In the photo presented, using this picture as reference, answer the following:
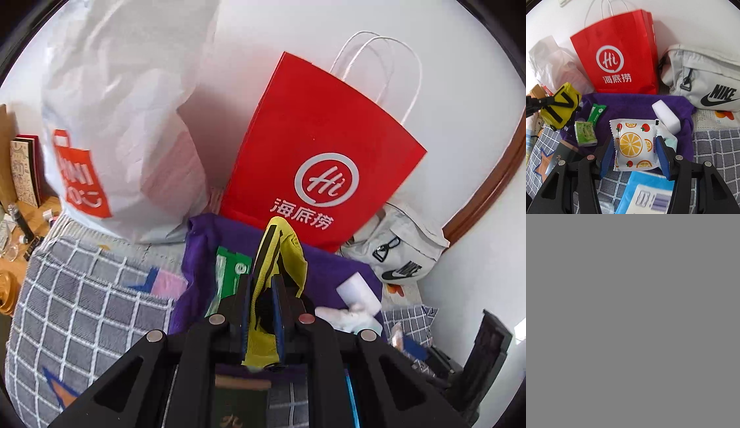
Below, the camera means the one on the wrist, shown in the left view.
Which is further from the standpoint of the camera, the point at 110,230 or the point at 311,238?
the point at 311,238

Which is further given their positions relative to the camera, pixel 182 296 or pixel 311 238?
pixel 311 238

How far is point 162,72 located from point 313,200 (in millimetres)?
232

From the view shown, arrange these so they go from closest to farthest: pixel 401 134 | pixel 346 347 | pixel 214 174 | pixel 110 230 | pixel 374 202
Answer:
pixel 346 347 → pixel 401 134 → pixel 110 230 → pixel 374 202 → pixel 214 174

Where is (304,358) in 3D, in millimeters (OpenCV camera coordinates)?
(17, 48, 63)

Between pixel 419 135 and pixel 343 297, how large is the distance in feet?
1.187

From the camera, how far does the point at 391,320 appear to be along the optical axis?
1.148ft

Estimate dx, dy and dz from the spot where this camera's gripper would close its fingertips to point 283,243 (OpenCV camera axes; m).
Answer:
(0.017, -0.024, 0.018)

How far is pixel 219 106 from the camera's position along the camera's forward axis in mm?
264

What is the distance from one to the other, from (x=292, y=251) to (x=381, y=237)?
29.0 cm

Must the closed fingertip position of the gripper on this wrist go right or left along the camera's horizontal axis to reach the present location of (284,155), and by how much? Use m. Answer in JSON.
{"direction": "right", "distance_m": 0.029}

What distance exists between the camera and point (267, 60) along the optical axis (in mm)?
213

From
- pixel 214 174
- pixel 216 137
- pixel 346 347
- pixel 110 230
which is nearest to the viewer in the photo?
pixel 346 347

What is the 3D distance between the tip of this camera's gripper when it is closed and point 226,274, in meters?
0.150

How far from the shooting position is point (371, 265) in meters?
0.368

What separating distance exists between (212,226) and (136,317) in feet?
0.527

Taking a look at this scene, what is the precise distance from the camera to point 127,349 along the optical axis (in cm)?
16.6

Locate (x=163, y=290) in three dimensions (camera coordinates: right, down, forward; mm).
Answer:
(-124, 79, 232)

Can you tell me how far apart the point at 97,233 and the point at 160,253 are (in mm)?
105

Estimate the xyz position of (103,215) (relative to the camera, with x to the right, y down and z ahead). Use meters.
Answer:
(-0.166, -0.014, 0.167)

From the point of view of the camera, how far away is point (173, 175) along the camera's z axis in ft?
0.602

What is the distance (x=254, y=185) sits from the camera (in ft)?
0.841

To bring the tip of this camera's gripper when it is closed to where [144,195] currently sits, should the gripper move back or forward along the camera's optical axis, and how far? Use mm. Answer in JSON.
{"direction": "forward", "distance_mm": 28}

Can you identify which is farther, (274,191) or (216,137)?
(216,137)

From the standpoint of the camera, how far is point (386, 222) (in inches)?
12.64

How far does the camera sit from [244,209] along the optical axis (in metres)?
0.292

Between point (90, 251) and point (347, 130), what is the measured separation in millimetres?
359
